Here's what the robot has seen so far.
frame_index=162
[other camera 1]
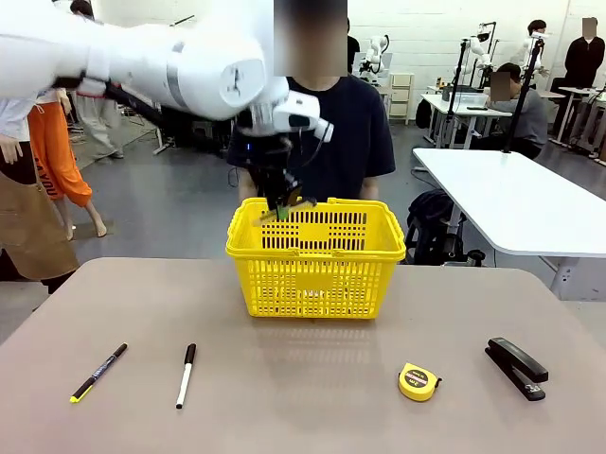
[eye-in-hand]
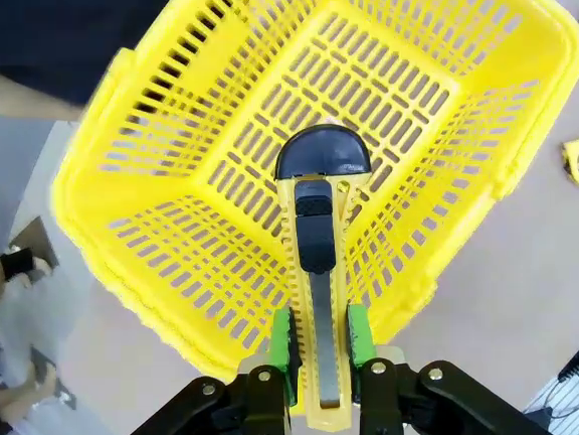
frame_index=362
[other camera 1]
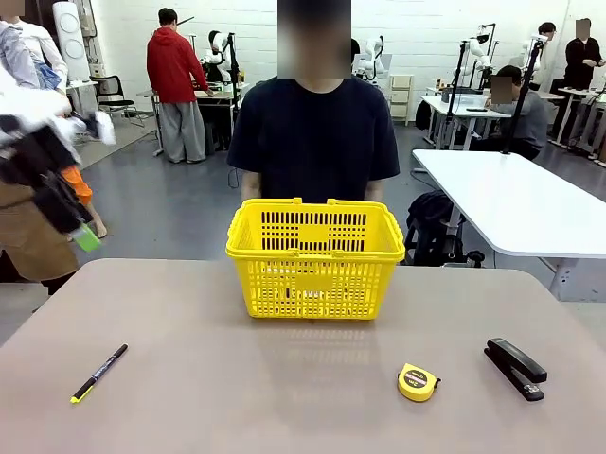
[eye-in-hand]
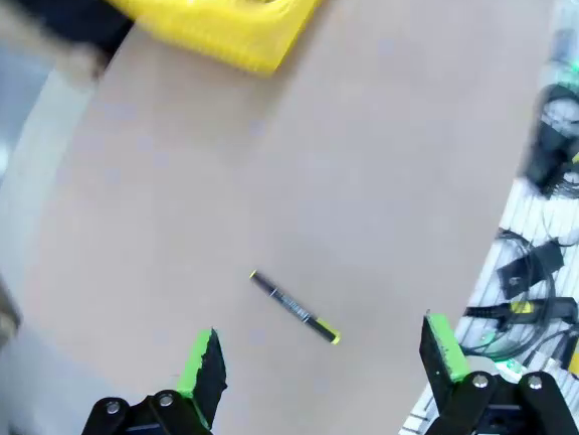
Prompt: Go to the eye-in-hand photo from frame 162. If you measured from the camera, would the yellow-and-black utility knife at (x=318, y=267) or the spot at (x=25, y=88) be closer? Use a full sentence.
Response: Between the yellow-and-black utility knife at (x=318, y=267) and the spot at (x=25, y=88), the one more in the foreground is the yellow-and-black utility knife at (x=318, y=267).

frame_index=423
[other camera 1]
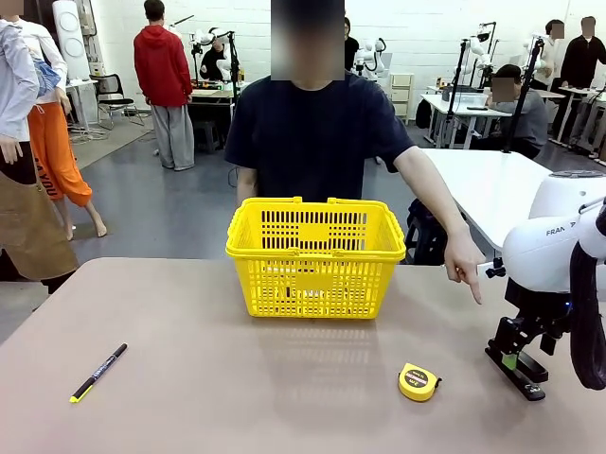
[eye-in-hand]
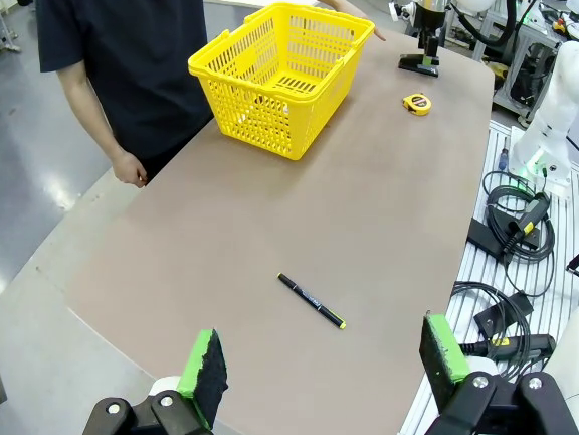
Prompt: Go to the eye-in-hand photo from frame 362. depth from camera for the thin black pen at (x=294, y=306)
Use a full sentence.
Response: Relative to the camera, the thin black pen at (x=294, y=306) sits at a depth of 43.3 centimetres.

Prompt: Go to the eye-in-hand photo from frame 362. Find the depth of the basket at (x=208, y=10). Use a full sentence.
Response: The distance from the camera to the basket at (x=208, y=10) comes out to 25.8 centimetres.

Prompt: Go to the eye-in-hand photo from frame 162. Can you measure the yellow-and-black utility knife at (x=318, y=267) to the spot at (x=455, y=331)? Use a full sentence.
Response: The distance from the yellow-and-black utility knife at (x=318, y=267) to the spot at (x=455, y=331) is 34.5 centimetres.

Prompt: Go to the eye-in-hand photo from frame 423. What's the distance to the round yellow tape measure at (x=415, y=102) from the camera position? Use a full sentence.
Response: The estimated depth of the round yellow tape measure at (x=415, y=102) from the camera is 81.9 centimetres.

